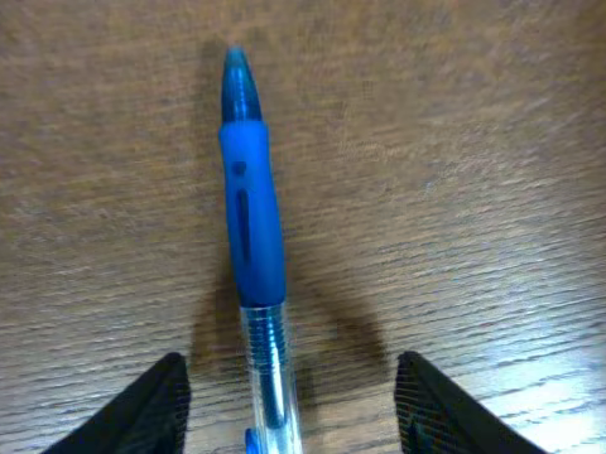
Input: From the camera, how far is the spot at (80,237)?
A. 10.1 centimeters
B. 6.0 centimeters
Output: A
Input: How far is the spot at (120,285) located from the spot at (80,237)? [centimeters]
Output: 1.6 centimeters
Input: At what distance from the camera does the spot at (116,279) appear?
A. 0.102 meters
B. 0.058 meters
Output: A
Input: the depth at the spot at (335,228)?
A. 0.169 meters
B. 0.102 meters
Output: B
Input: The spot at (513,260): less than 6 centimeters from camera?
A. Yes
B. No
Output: B
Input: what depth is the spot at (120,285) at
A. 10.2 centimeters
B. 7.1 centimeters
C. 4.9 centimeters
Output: A
